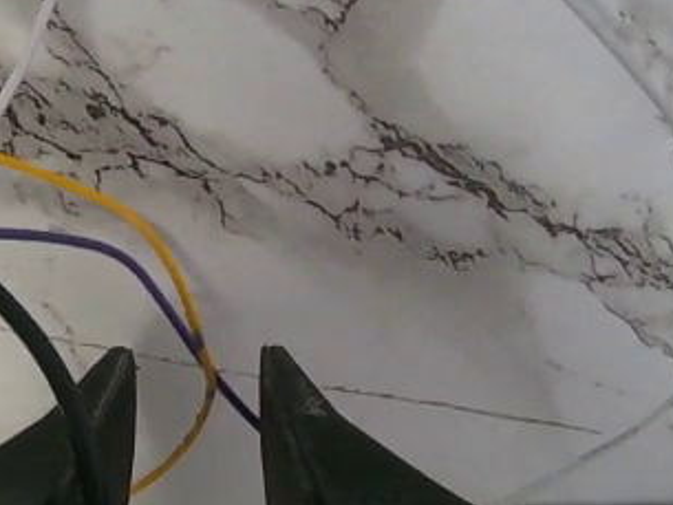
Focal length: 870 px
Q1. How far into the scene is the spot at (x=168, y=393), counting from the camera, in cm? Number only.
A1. 15.8

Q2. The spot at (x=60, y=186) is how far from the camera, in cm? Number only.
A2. 14.6

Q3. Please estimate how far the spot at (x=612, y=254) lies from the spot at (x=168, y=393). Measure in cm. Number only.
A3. 9.7

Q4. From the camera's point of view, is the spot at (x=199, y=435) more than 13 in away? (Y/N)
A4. N

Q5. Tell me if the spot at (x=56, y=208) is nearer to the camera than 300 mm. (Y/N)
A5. Y

